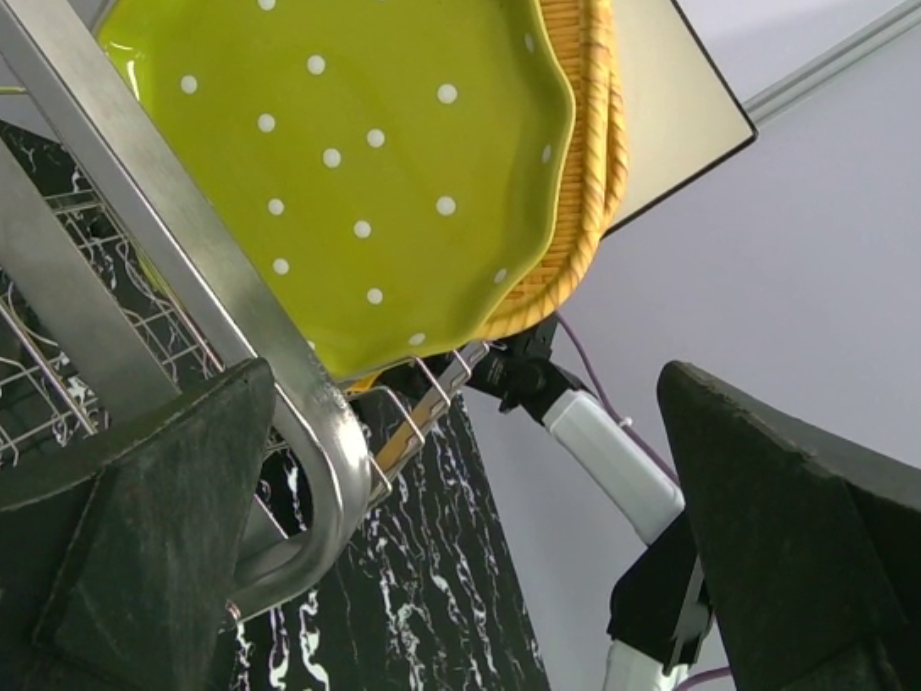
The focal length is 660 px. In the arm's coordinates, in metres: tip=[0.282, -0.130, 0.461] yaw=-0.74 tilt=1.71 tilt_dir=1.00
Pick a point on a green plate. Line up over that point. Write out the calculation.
Green plate: at (332, 46)
Spot straight below the gripper: (347, 447)
Gap right in the image ≈ -0.055 m
Gap up in the image ≈ 0.157 m
Image right, in the arm's axes = (cos(yaw), sin(yaw)) = (cos(-0.74), sin(-0.74)) = (0.738, -0.674)
Image up, in the arm's axes = (-sin(yaw), cos(yaw)) = (0.674, 0.738)
Move = gap right × image right + gap up × image up = -0.055 × (0.738, -0.674) + 0.157 × (0.674, 0.738) = (0.065, 0.153) m
Goal = tip + move = (0.282, -0.130) + (0.065, 0.153) = (0.347, 0.023) m
Distance to move = √(0.065² + 0.153²) = 0.166 m
Lined up already (within 0.02 m)? 0.166 ≥ 0.02, so no
